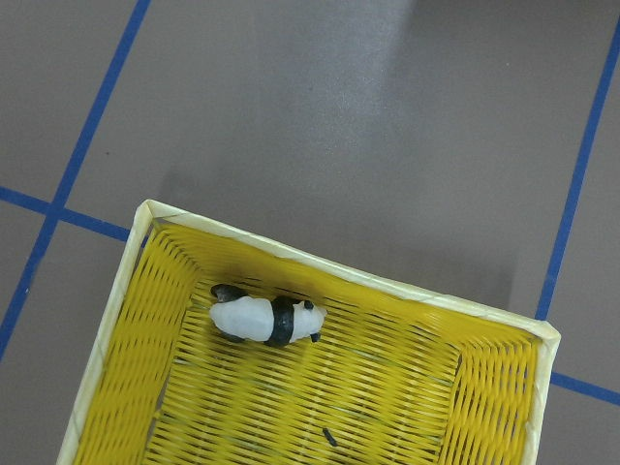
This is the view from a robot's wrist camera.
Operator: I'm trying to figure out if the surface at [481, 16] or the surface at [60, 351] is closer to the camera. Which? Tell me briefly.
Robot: Closer: the surface at [60, 351]
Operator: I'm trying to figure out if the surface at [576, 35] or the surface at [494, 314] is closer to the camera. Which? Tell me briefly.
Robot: Closer: the surface at [494, 314]
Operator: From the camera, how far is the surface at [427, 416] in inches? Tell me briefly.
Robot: Looks like 13.7in.
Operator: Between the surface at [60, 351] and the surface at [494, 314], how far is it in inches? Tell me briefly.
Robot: They're about 12.5in apart.
